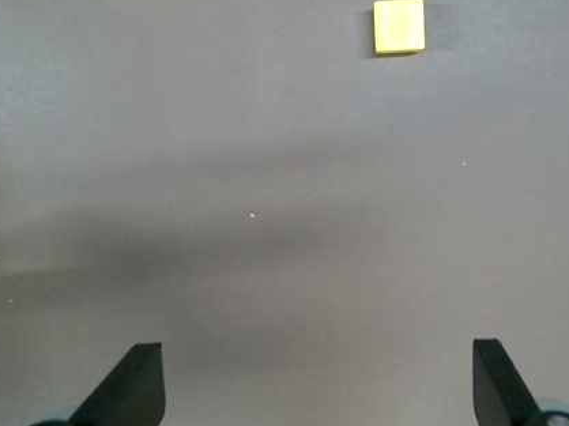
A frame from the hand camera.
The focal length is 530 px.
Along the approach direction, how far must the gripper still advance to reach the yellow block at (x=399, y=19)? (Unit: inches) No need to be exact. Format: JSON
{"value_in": 15}
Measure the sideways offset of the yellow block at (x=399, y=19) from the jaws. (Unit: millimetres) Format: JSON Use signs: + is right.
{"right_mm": 59}
